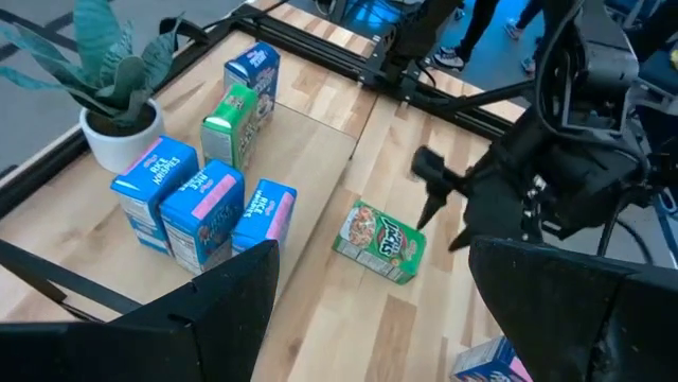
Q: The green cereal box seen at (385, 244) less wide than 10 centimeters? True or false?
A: true
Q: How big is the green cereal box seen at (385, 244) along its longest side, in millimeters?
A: 121 millimeters
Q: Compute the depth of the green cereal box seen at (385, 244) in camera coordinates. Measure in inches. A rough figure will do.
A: 19 inches
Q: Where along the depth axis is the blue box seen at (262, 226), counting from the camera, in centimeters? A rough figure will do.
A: 32 centimeters
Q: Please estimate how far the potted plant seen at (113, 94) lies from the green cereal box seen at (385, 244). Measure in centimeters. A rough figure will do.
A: 38 centimeters
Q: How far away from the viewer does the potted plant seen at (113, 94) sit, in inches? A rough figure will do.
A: 15 inches
